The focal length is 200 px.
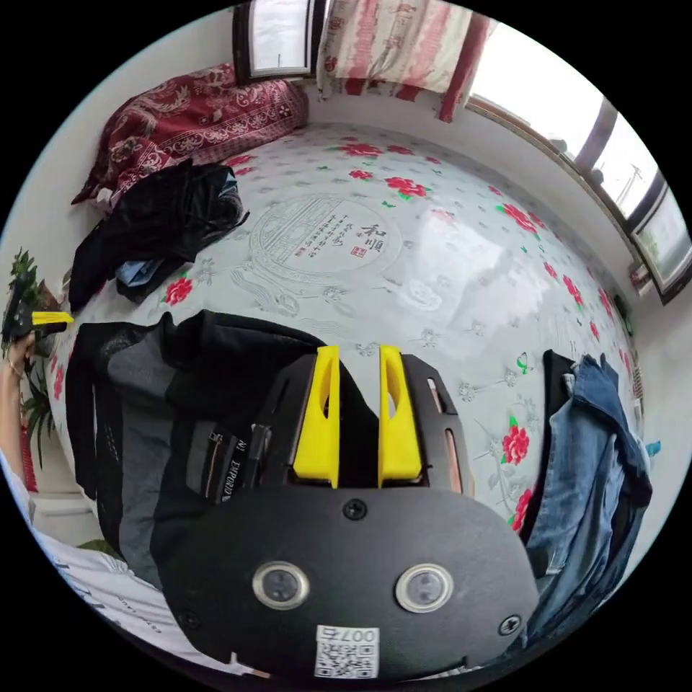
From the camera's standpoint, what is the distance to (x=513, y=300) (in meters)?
0.467

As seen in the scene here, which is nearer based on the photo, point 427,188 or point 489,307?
point 489,307

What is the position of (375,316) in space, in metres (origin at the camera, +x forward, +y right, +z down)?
(0.413, 0.058, -0.075)

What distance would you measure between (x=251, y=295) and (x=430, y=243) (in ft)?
1.649

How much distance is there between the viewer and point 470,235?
0.545 meters

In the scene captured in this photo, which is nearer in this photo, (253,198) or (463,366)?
(463,366)

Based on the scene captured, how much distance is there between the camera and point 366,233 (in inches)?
19.73

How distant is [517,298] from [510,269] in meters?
0.120

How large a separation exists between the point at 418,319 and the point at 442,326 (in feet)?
0.195

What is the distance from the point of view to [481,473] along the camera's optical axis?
318 millimetres

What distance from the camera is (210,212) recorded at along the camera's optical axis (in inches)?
16.03

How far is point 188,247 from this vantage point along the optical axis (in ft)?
1.328

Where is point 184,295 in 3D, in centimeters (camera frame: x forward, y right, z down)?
(41.0, -42.4, -15.0)

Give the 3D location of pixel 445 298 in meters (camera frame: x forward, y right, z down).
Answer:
(0.443, 0.236, -0.131)

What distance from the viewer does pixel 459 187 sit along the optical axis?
678mm

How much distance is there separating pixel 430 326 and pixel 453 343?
0.064m

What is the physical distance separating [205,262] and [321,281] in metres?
0.352

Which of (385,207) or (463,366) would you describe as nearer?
(463,366)

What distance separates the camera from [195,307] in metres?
0.401

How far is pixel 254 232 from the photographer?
0.489 meters

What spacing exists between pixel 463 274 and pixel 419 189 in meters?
0.462
